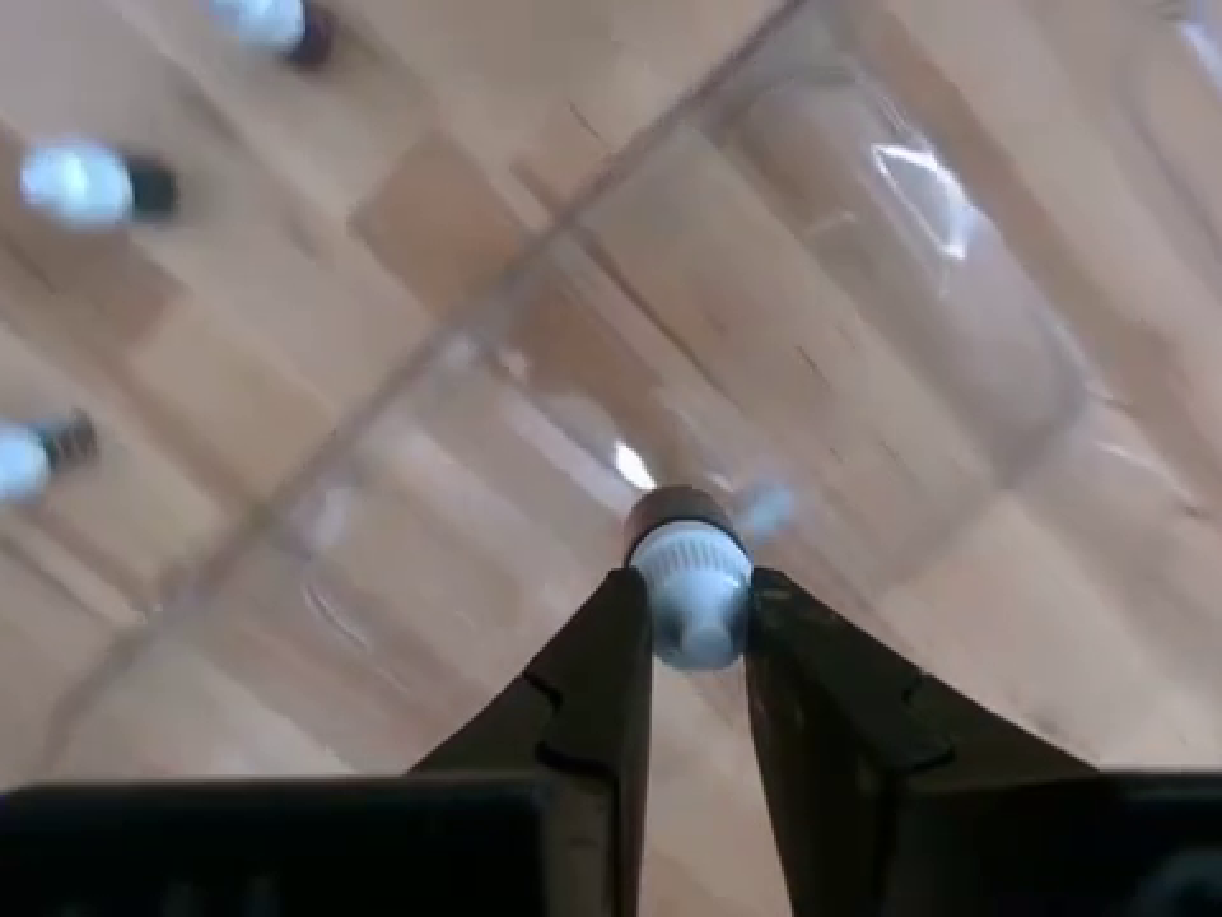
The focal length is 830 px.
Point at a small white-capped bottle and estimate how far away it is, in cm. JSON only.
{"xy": [3, 462], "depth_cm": 21.0}
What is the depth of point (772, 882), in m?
0.305
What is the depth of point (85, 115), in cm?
21.9
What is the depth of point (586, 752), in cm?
6.2
